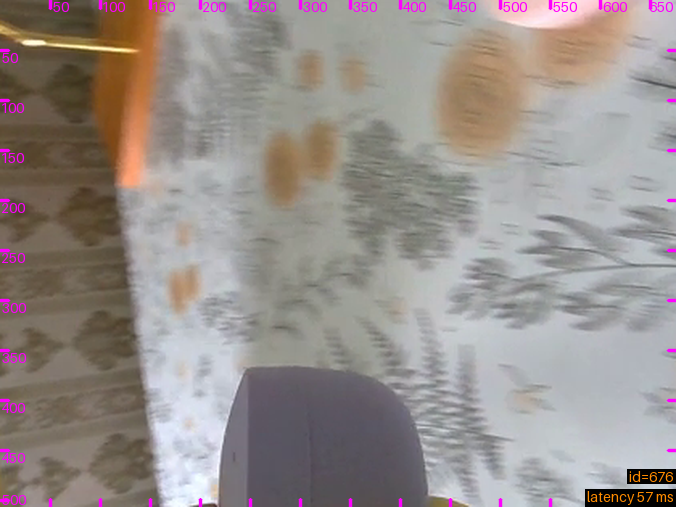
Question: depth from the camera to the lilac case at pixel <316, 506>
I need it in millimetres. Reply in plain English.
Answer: The lilac case at pixel <316, 506> appears at a camera distance of 75 mm.

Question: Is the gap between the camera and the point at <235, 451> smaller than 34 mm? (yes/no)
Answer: No

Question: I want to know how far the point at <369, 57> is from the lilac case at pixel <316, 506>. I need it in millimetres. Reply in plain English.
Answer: distance from the point at <369, 57> to the lilac case at pixel <316, 506> is roughly 228 mm

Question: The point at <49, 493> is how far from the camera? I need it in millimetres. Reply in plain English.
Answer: Relative to the camera, the point at <49, 493> sits at a depth of 647 mm.

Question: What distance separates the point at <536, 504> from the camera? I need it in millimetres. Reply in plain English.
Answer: The range from the camera to the point at <536, 504> is 209 mm.

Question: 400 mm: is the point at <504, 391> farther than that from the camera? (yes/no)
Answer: No

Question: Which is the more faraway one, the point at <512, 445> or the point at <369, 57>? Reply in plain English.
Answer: Of the point at <512, 445> and the point at <369, 57>, the more distant from the viewpoint is the point at <369, 57>.

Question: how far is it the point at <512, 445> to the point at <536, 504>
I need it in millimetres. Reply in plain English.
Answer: A string stretched from the point at <512, 445> to the point at <536, 504> would measure 21 mm.

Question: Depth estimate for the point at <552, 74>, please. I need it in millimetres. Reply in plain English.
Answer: The range from the camera to the point at <552, 74> is 195 mm.

